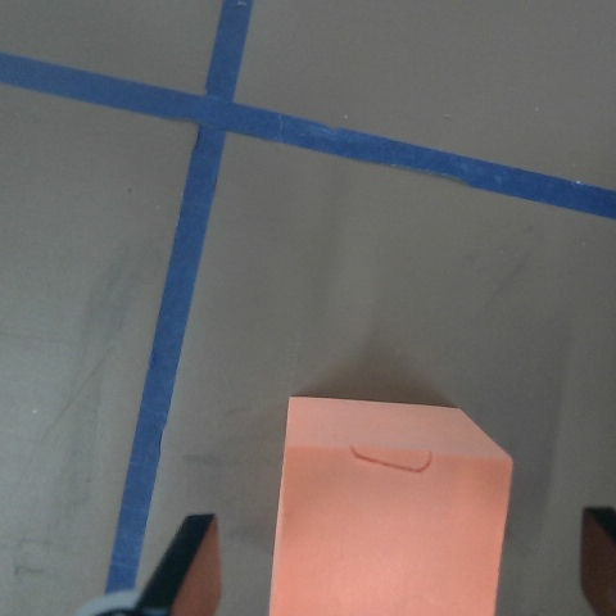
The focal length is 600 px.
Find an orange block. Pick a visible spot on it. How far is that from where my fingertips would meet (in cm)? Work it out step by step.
Where the fingertips would meet: at (396, 524), depth ≈ 16.0 cm
Orange block: at (393, 507), depth ≈ 15.5 cm
Forward = object depth - fingertip depth = 15.5 - 16.0 = -0.5 cm
Right of the fingertips ≈ -0.1 cm
Down from the fingertips ≈ -0.6 cm
Distance = sqrt(forward^2 + right^2 + down^2) = sqrt((-0.5)^2 + (-0.1)^2 + (-0.6)^2) = 0.8 cm
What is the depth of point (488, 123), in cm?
20.7
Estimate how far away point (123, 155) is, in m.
0.201
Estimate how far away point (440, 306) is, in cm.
21.1
